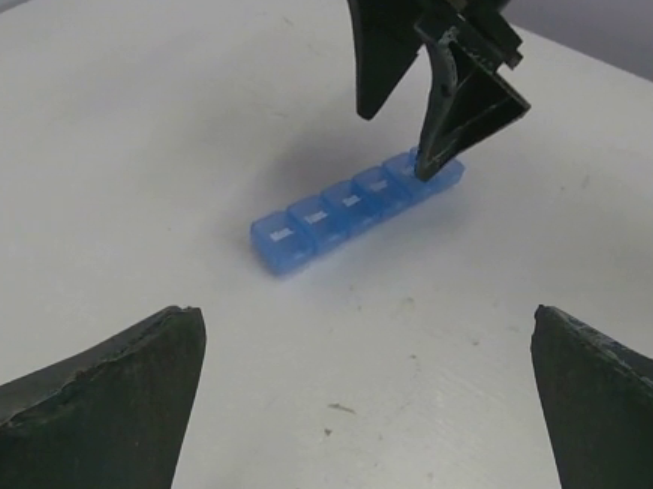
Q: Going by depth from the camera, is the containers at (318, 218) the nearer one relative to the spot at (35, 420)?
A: No
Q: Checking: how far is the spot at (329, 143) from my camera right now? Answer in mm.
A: It's roughly 481 mm from the lens.
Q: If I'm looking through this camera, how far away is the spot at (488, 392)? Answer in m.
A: It's 0.349 m away.
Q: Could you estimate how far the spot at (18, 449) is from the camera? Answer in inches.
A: Close to 3.0 in.
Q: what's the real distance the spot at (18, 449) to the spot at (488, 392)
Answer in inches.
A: The distance is about 12.3 in.
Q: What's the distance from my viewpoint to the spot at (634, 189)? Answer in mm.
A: It's roughly 478 mm from the lens.
